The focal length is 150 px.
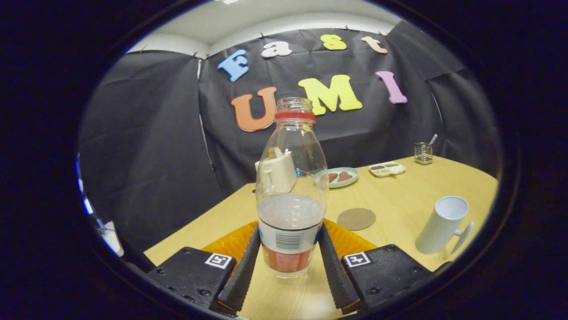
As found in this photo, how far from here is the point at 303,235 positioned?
0.103m

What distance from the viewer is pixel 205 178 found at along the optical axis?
2.816 feet

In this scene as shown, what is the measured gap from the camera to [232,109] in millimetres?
904

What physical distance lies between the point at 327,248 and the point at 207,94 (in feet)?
3.983

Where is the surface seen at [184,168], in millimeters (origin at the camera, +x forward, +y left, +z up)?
(743, 650, -19)

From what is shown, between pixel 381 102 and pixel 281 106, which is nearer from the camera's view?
pixel 281 106

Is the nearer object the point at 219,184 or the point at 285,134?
the point at 285,134

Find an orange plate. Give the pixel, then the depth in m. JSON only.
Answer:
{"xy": [350, 242], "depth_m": 0.092}

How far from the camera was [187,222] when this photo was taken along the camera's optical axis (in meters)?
0.678

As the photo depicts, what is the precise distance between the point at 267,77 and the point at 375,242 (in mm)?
1106

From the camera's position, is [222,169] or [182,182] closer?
[182,182]

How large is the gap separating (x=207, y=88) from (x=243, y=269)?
4.129ft

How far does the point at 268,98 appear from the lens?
0.840m

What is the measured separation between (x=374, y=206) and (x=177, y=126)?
1.106 m

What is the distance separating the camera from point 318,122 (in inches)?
31.67

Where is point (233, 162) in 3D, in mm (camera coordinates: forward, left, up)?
(942, 372, 25)

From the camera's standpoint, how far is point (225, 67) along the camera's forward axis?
0.874 m

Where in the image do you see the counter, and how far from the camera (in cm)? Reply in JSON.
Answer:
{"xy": [399, 209], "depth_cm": 25.3}

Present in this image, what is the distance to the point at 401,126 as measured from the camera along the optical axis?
715mm
